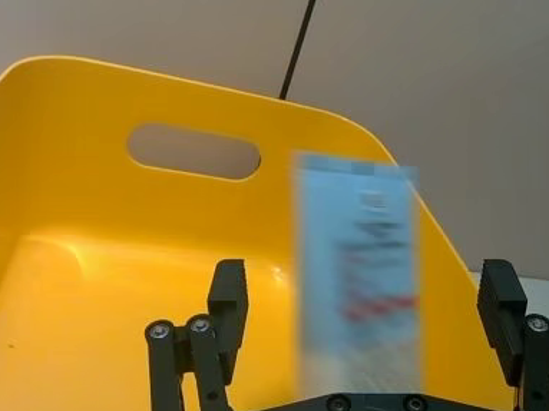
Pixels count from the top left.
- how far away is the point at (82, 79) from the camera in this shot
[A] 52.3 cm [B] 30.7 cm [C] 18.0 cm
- [B] 30.7 cm
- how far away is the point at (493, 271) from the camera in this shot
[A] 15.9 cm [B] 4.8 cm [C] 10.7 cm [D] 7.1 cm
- [A] 15.9 cm
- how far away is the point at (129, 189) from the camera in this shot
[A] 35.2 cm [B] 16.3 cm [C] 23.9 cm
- [A] 35.2 cm
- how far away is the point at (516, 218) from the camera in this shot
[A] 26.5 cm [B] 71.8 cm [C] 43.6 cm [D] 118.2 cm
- [C] 43.6 cm
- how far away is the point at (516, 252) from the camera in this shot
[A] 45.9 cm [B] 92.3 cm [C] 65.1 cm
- [A] 45.9 cm
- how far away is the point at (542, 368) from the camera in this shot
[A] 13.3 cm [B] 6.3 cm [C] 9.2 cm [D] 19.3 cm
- [A] 13.3 cm
